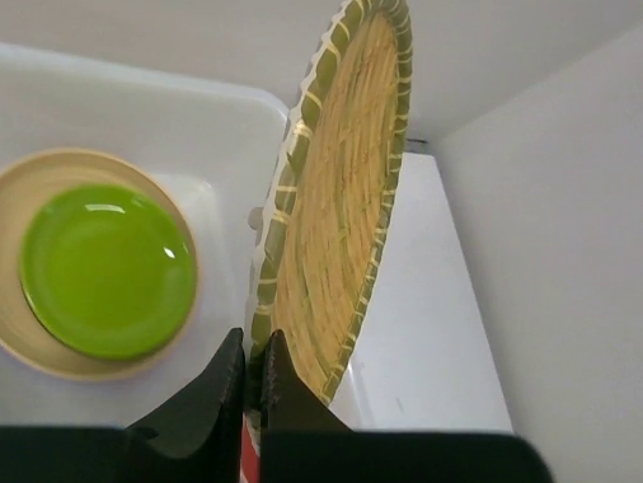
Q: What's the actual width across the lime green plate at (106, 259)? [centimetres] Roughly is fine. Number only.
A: 15
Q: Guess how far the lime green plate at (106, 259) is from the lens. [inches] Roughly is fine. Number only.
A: 17
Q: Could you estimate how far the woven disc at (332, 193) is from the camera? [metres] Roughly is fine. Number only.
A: 0.20
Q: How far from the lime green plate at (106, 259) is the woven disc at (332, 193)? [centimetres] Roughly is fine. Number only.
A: 28
